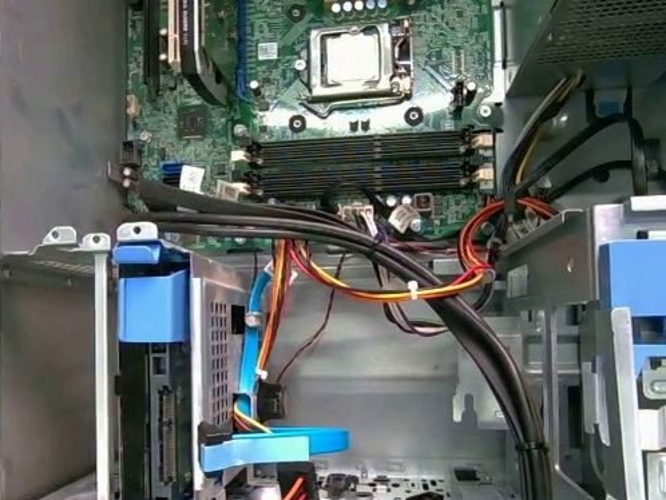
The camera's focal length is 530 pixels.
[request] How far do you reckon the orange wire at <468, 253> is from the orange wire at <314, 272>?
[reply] 8.6 centimetres
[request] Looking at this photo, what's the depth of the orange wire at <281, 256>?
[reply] 28.7 centimetres
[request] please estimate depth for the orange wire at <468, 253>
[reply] 28.9 centimetres
